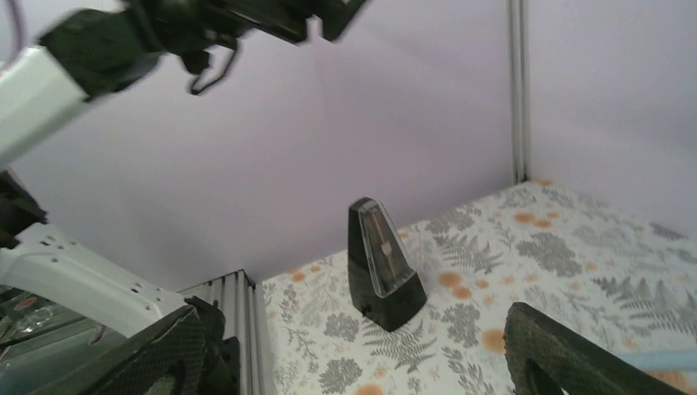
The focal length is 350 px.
Seen from the camera, the surface at 158,34 lies at a depth of 291 mm.
As far as I can tell, the surface at 186,302 is 465 mm from the camera.
The picture puts the surface at 130,135 at a depth of 628 mm.
The camera is separated from the surface at 378,100 by 733 mm.
The distance from the camera to the surface at 397,67 is 718 mm.
When the surface at 446,85 and the surface at 320,332 are compared by camera distance, the farther is the surface at 446,85.
